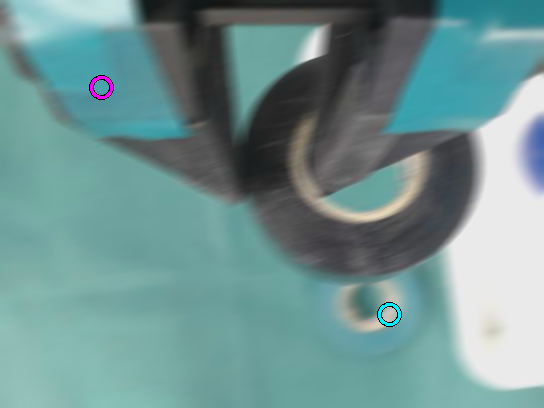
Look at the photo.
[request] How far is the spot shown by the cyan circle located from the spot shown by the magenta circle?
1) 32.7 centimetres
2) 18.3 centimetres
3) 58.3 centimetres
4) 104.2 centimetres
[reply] 1) 32.7 centimetres
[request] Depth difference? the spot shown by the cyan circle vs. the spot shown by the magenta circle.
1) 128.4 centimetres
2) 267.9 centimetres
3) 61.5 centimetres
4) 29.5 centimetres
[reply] 4) 29.5 centimetres
